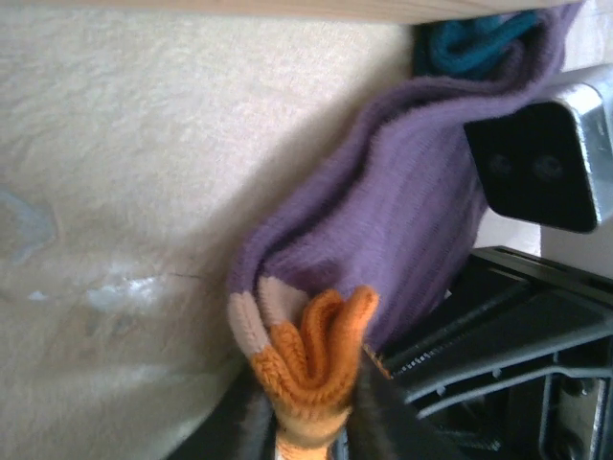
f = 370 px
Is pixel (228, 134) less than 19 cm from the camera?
Yes
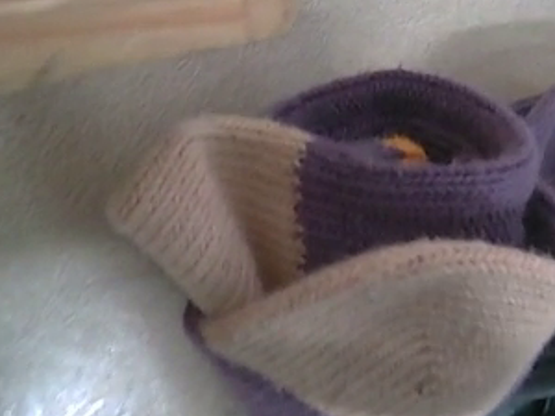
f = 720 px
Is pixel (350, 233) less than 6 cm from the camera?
No
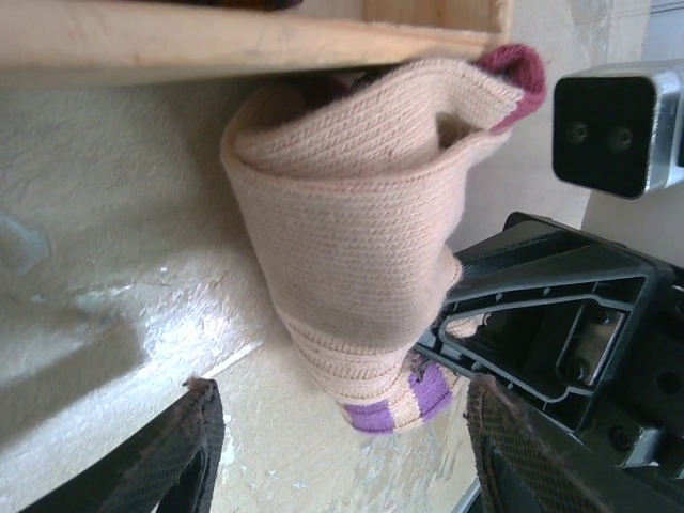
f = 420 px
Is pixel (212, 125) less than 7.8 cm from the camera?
No
